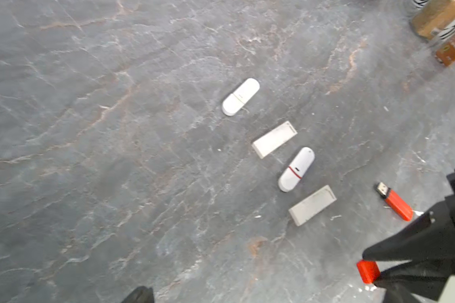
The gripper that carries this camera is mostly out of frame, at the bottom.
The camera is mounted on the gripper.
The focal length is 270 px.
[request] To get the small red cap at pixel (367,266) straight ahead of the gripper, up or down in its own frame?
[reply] Down.
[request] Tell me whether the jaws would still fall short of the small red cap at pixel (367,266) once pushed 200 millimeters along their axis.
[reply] No.
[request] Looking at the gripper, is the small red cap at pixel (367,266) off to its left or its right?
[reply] Right.
